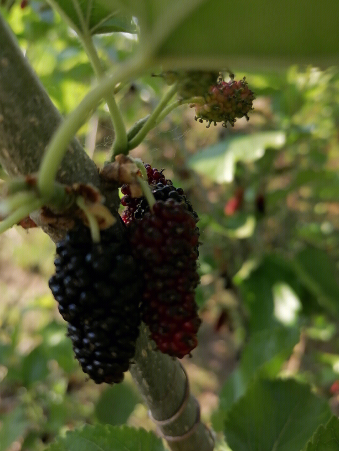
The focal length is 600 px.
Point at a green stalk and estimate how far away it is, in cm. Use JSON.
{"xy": [79, 120], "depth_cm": 8.3}
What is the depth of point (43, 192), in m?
0.09
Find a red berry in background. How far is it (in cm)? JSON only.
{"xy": [169, 275], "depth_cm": 10.3}
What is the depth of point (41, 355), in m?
0.27
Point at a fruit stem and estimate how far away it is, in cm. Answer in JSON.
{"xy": [152, 118], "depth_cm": 10.8}
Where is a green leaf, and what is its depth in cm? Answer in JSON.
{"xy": [233, 154], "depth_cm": 25.6}
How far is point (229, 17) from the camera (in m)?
0.08
